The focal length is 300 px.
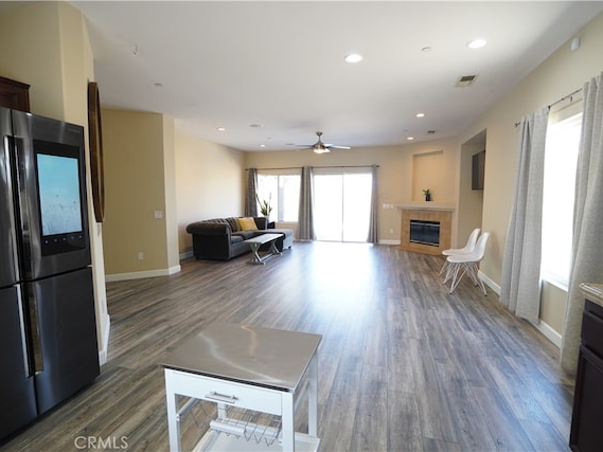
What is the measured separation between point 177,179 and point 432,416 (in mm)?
6120

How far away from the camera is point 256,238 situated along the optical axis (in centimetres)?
650

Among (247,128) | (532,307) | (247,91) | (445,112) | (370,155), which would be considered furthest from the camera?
(370,155)

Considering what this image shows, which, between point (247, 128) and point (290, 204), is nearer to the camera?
point (247, 128)

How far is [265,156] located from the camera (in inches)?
375

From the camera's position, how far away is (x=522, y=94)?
3.73 meters

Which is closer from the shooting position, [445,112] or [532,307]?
[532,307]

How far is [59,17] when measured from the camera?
2111mm

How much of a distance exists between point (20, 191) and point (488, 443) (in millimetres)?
2964

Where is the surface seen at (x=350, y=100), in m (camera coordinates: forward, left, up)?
(4.38, -0.69, 1.81)

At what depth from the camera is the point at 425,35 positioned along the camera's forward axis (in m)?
2.66

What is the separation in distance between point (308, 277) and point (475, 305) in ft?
8.05

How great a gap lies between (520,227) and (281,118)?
3.87 metres

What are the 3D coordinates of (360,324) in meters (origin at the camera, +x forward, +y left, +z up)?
(3.32, -0.64, -1.07)

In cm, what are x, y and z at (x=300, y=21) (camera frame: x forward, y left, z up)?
(240, 1, 162)

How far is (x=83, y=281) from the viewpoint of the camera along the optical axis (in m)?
2.04

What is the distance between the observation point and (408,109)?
491cm

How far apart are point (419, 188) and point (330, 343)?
6.70 metres

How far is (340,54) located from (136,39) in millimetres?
1870

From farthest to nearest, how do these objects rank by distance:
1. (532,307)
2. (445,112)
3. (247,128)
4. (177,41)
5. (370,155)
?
(370,155) → (247,128) → (445,112) → (532,307) → (177,41)

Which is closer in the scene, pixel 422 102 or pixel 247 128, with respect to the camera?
pixel 422 102

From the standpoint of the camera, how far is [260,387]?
3.40 feet

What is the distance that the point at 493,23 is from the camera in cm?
251
